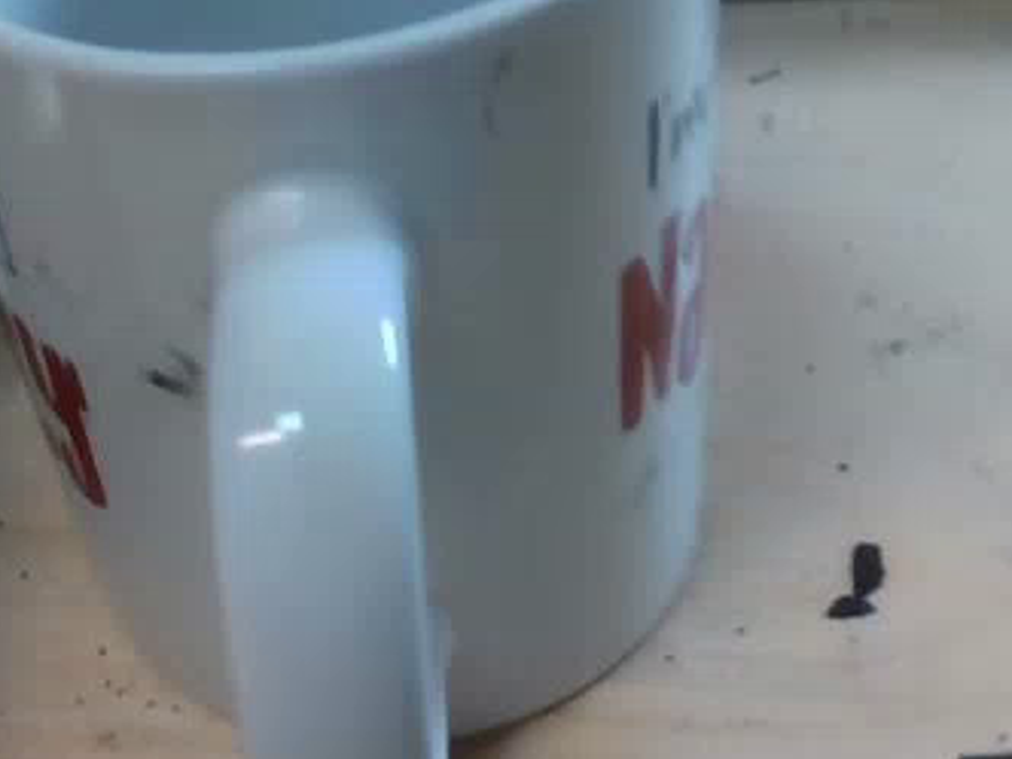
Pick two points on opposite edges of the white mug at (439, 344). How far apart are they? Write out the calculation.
True size ≈ 7.4 cm
Edges: (19, 344), (702, 344)
Size in the image = 702 − 19 = 683 px
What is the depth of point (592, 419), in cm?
19.4
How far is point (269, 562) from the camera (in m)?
0.147
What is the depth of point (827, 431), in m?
0.251
